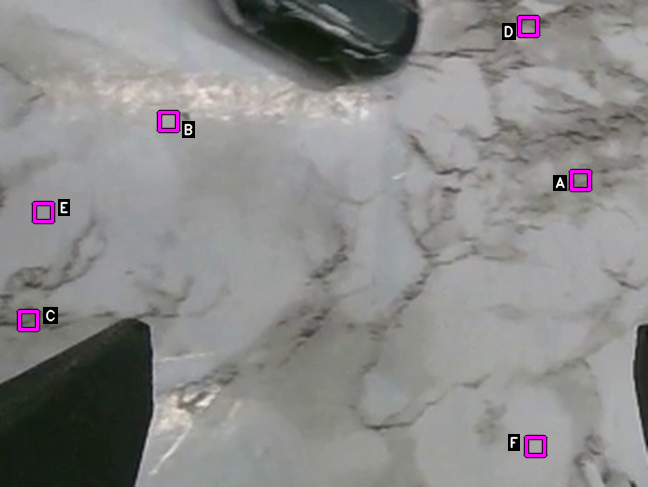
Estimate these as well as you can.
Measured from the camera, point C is 9.0 inches away.
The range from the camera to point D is 12.2 inches.
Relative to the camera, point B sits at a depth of 9.5 inches.
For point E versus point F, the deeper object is point F.
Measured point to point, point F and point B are 7.5 inches apart.
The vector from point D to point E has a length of 7.2 inches.
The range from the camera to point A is 12.9 inches.
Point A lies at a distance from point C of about 8.2 inches.
